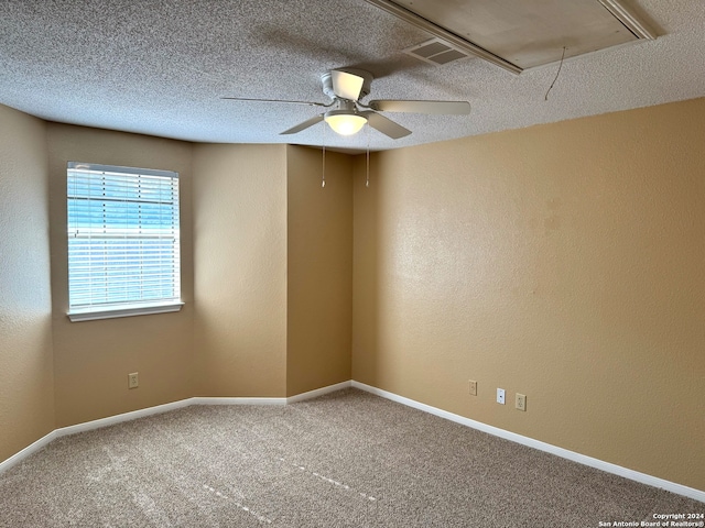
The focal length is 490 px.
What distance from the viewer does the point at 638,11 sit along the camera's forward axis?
1.64m

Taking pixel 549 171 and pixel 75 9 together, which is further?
pixel 549 171

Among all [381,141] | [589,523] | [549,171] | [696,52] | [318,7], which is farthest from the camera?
[381,141]

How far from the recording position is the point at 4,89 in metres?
2.63

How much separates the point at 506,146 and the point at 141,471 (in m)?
3.26

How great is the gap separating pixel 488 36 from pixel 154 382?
11.6 feet

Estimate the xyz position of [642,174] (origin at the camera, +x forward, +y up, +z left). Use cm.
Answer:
(288, 53, -171)

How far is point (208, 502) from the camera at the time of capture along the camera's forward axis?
270 centimetres

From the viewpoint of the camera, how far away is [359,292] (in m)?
4.68

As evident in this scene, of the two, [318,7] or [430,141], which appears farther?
[430,141]

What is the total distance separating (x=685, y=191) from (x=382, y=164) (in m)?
2.36

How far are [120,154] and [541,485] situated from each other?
3692 millimetres

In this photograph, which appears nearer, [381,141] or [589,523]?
[589,523]

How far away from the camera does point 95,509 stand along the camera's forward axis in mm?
2617

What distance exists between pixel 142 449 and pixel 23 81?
2372 mm

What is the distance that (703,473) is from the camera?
273 cm

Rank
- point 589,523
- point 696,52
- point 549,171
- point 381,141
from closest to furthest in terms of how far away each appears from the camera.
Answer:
point 696,52 < point 589,523 < point 549,171 < point 381,141

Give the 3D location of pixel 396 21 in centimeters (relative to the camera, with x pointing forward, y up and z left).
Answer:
(175, 87, -16)

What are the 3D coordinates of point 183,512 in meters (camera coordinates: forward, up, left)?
(2.60, -1.32, 0.90)

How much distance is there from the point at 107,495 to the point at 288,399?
5.63 ft

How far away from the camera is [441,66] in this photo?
2.19 metres

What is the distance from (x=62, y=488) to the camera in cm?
282

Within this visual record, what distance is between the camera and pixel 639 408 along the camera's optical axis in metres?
2.93
